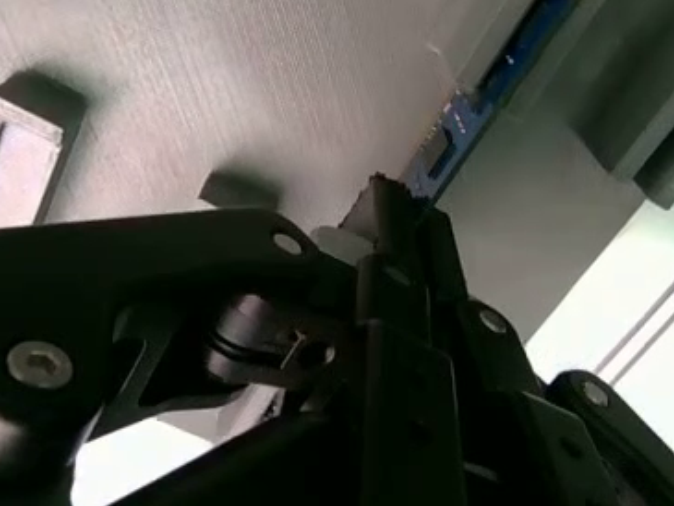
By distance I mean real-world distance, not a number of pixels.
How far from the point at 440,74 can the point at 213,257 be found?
75 mm

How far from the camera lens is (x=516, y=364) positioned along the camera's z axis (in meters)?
0.120

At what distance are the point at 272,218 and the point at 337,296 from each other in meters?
0.017

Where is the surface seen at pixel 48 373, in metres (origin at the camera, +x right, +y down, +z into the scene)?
(-0.029, 0.012, 0.074)

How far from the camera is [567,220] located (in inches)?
6.73

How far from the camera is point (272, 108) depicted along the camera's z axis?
6.30 inches

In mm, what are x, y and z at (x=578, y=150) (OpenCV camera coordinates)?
(54, -23, 163)

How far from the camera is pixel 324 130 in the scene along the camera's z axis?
0.162 m

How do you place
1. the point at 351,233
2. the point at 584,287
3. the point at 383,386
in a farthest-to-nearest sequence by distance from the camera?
the point at 584,287, the point at 351,233, the point at 383,386

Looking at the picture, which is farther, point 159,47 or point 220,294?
point 159,47

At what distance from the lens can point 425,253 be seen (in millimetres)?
146

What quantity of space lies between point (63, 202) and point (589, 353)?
0.138m

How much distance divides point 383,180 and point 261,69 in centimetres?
3.5

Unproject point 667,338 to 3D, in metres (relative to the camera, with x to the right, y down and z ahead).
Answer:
(0.088, 0.023, 0.191)

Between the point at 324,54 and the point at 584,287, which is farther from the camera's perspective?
the point at 584,287

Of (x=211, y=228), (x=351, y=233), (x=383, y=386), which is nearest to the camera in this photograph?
(x=383, y=386)

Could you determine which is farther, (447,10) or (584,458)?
(447,10)

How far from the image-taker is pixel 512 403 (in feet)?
0.336

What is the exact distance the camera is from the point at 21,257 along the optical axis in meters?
0.088

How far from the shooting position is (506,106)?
5.32 inches

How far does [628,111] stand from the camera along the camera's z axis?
0.143 m

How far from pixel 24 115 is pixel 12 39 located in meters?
0.018

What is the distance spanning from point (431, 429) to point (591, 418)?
4.2 centimetres
